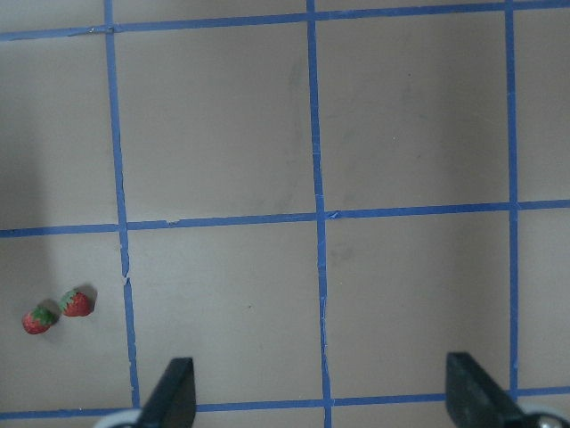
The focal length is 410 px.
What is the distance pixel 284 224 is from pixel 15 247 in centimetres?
33.5

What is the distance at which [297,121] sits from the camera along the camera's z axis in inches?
19.61

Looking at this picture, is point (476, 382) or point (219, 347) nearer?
point (476, 382)

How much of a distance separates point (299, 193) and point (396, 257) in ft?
0.472

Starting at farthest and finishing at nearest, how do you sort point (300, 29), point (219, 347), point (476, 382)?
point (219, 347)
point (300, 29)
point (476, 382)

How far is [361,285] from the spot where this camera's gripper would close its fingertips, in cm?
36.4

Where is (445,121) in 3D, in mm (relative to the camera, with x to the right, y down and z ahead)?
(192, -113, 497)

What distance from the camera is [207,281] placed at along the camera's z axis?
51.4cm

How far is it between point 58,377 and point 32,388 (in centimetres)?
3.7

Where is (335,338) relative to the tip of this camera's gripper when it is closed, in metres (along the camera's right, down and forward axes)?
(0.049, 0.096, 0.359)

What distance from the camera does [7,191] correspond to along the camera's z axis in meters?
0.506

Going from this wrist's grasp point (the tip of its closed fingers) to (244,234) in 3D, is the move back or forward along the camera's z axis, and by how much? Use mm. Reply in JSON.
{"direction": "forward", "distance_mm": 349}

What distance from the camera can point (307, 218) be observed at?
1.664 feet

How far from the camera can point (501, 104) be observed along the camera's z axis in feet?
1.623

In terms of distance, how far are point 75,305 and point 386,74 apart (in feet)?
1.511

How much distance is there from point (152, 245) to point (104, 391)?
0.200 meters

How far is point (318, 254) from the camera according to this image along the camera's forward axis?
1.676ft

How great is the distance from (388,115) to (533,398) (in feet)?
1.321

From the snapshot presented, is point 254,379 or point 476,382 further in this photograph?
point 254,379

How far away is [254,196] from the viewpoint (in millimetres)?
505

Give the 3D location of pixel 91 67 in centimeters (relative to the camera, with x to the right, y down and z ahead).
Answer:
(-23.3, -17.7, 49.4)

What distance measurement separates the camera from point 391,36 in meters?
0.489

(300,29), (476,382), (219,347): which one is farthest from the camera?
(219,347)

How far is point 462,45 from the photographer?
0.490 metres

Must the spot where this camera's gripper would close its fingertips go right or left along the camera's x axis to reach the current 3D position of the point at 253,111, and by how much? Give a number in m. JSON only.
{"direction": "left", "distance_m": 0.052}

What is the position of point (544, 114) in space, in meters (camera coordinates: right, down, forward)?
(0.311, -0.121, 0.495)

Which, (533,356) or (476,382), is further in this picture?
(533,356)
